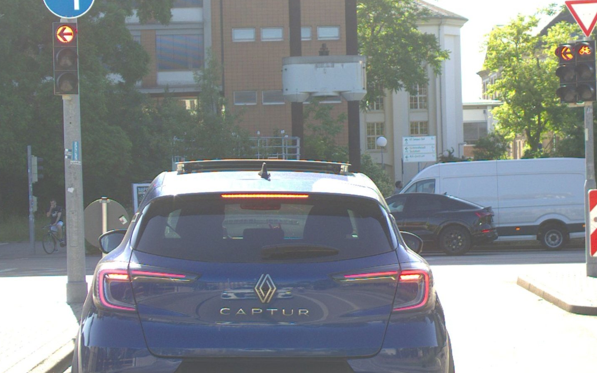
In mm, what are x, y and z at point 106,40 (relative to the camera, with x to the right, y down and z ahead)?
(-7630, -5790, 56713)

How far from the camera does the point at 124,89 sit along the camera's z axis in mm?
65910

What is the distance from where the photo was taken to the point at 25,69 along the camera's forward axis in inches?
2174

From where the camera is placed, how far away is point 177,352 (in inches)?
244

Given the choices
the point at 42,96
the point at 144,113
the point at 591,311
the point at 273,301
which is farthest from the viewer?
the point at 144,113

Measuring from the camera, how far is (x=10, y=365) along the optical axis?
35.2 feet

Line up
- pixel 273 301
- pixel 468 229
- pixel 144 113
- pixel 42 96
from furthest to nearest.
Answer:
1. pixel 144 113
2. pixel 42 96
3. pixel 468 229
4. pixel 273 301

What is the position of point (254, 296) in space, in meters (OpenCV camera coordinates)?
(-0.19, 0.48, 6.18)

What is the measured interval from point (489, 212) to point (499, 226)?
1.46ft

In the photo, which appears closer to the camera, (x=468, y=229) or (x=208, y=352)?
(x=208, y=352)

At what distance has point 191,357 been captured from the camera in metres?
6.16

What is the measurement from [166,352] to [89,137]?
163 ft

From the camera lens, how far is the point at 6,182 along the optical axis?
2335 inches

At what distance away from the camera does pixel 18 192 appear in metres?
66.9

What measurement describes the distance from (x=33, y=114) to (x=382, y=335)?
48614mm

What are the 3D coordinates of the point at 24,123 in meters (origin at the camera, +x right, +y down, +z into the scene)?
(-10.35, -2.35, 53.77)

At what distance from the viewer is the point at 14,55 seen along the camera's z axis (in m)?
55.6

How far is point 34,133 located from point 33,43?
822cm

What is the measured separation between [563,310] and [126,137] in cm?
4120

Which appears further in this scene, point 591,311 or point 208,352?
point 591,311

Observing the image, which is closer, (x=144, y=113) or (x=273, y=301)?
(x=273, y=301)

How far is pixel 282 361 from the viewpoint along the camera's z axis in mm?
6269

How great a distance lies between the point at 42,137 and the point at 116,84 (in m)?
11.2
